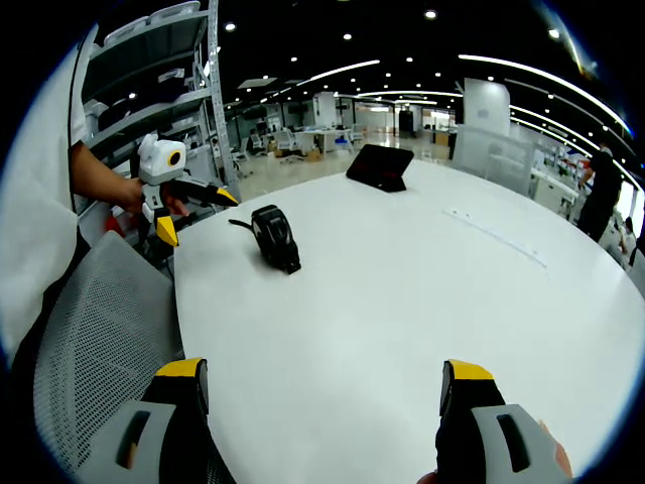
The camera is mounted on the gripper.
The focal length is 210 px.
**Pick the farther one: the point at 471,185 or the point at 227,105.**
The point at 227,105.

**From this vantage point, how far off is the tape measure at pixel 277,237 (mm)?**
Around 308 mm.

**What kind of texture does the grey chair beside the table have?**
It has a mesh texture covered in tiny holes.

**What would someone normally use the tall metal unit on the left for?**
It is a shelving rack, normally used for storing things.

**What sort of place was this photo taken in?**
It was taken in a large open-plan office or workspace with a dark ceiling and bright strip lights.

